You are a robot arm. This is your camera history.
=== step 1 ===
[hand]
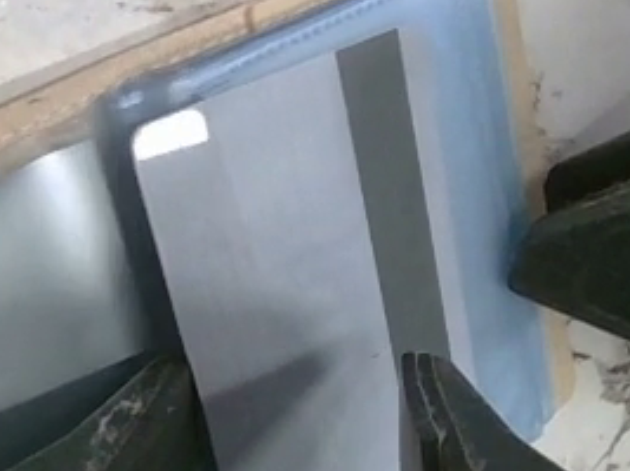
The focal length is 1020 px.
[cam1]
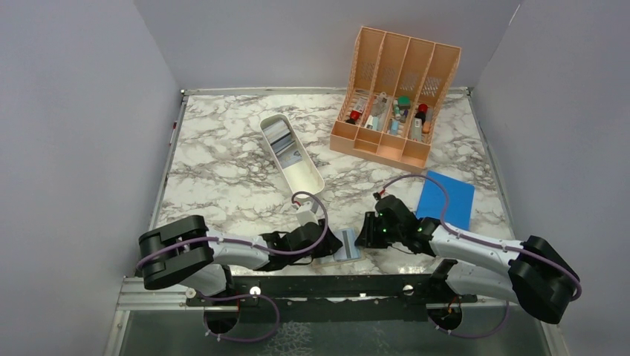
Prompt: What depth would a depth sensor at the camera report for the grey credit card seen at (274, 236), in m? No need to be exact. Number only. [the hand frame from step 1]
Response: 0.15

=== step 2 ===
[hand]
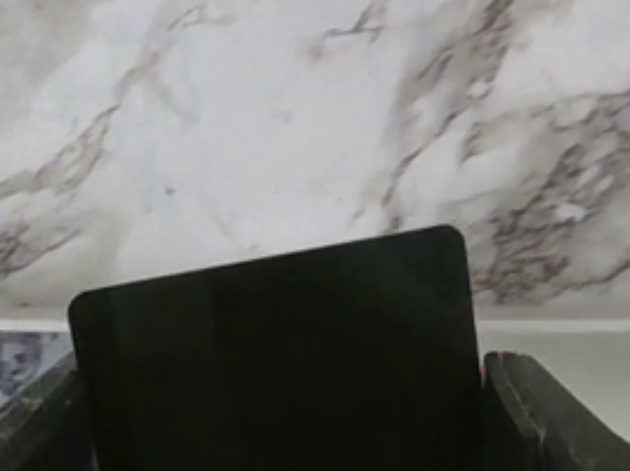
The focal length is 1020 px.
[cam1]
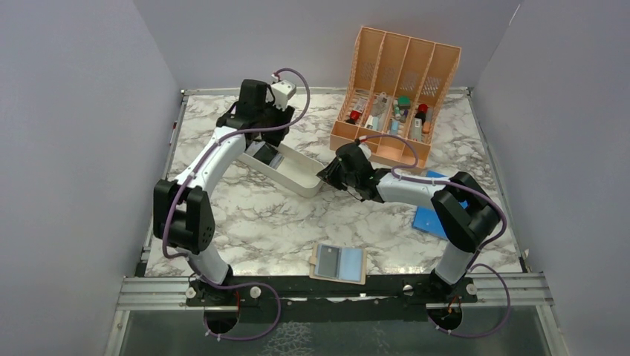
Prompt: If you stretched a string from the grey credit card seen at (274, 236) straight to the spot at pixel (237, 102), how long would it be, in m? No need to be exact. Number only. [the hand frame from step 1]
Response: 0.02

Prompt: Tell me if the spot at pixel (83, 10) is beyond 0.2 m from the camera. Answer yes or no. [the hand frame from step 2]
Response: Yes

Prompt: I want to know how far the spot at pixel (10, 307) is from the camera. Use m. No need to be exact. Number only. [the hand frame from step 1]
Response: 0.13

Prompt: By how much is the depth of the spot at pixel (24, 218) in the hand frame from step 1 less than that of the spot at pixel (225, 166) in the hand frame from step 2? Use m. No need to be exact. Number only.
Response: 0.19

